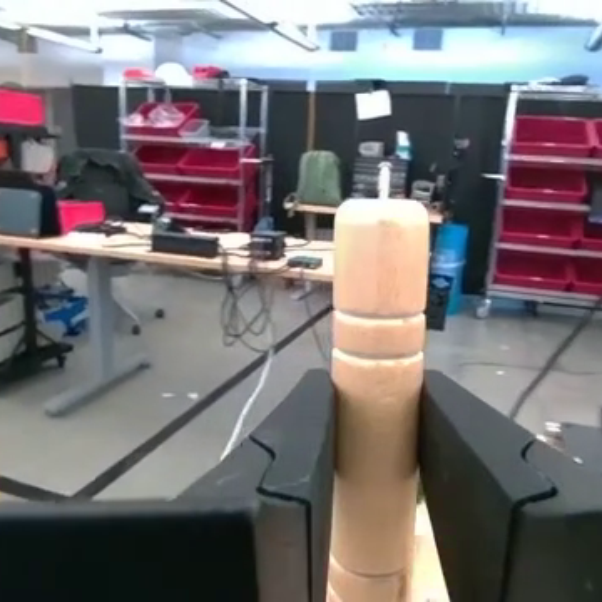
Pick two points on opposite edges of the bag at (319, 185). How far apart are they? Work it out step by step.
Physical size: about 38.7 cm
Endpoints: (319, 151), (319, 204)
Apparent size = 204 - 151 = 53 px
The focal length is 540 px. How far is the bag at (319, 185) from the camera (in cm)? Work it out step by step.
Distance = focal length * physical size / apparent size = 540 * 38.7 / 53 = 394.3 cm
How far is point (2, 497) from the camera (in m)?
1.829
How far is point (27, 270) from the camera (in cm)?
260.4
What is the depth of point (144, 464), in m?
2.078
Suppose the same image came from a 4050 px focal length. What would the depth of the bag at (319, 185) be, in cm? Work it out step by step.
Distance = focal length * physical size / apparent size = 4050 * 38.7 / 53 = 2957.3 cm
